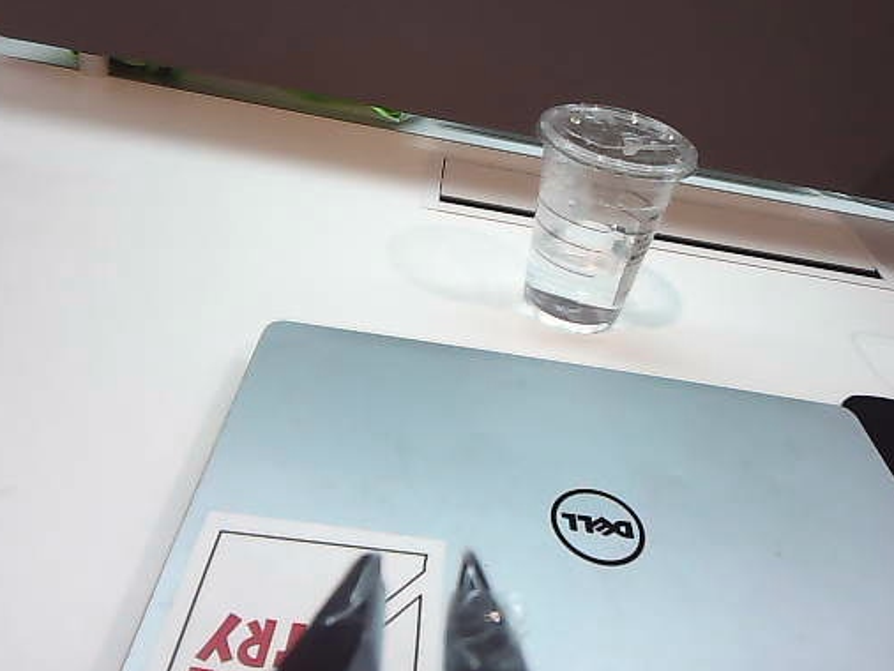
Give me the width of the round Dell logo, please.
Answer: 3.9 cm
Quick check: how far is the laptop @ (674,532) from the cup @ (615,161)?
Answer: 19.8 cm
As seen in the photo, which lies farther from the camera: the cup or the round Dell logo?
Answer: the cup
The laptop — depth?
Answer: 34.1 cm
